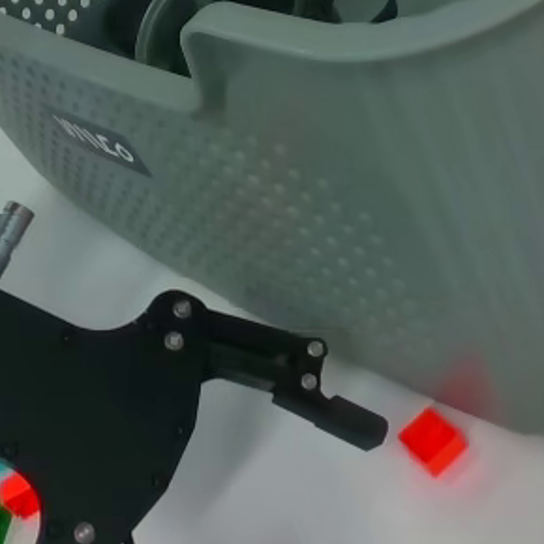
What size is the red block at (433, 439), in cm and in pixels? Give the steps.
Real span ≈ 1.6 cm
Opposite edges: (415, 458), (449, 424)
Span in the image = sqrt((449 - 415)^2 + (458 - 424)^2) = 48 px
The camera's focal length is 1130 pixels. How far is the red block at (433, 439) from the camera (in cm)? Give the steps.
Distance = focal length * real span / span in the image = 1130 * 1.6 / 48 = 37.7 cm
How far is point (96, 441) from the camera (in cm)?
29.6
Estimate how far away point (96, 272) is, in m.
0.503
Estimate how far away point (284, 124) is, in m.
0.279
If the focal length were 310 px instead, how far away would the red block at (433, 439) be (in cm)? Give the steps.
Distance = focal length * real span / span in the image = 310 * 1.6 / 48 = 10.3 cm
